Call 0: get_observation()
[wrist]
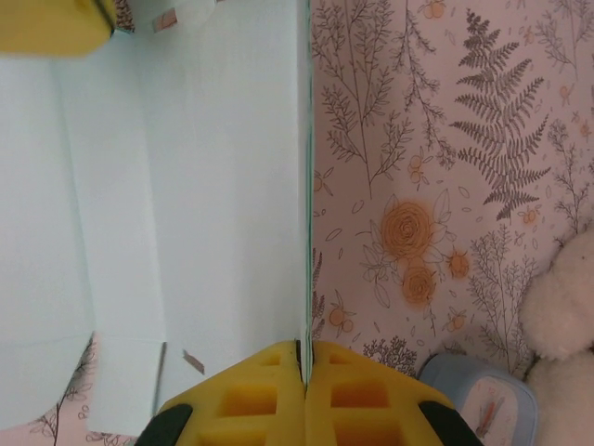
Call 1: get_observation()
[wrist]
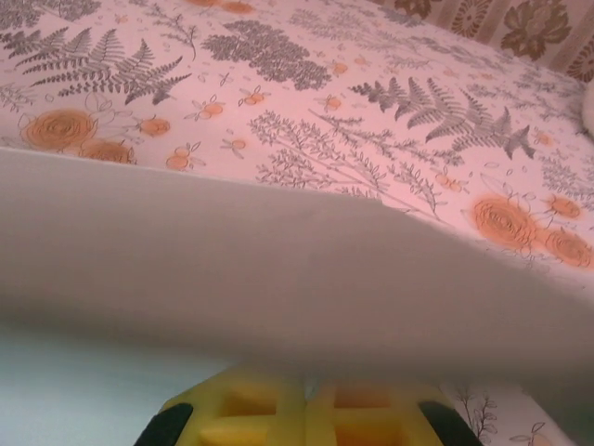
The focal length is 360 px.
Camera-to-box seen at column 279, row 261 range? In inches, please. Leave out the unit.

8

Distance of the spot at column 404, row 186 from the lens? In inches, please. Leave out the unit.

9

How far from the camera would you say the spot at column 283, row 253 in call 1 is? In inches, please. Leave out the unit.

8

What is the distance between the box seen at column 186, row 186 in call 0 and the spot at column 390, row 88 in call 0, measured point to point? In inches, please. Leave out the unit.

6

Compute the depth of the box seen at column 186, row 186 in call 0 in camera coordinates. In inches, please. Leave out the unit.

7

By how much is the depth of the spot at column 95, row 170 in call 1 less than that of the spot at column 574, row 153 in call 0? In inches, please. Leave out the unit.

4

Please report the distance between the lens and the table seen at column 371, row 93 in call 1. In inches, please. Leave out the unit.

12

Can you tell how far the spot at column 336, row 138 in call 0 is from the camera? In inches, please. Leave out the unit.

9

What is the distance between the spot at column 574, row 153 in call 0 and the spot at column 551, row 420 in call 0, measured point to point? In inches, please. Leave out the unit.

9

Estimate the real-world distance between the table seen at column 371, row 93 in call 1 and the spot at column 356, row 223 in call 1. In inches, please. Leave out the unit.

6

